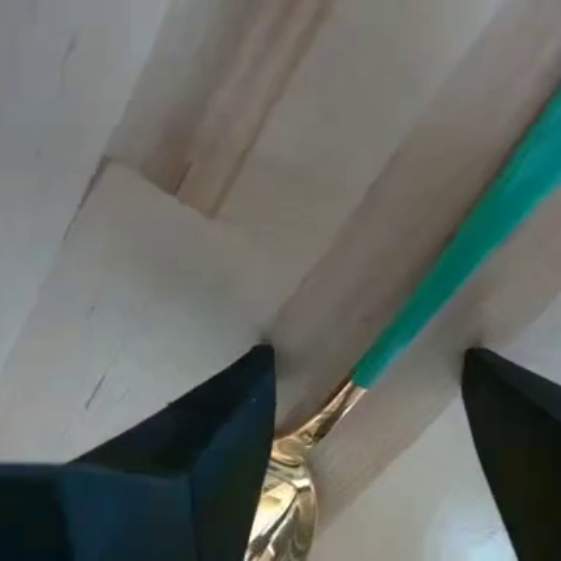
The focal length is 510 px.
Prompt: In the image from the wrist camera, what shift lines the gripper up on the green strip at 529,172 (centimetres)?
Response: right by 2.2 and up by 4.5

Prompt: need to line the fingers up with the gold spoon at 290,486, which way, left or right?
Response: left

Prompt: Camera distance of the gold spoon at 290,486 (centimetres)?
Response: 11.1

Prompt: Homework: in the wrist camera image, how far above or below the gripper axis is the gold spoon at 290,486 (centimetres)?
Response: down by 2.4

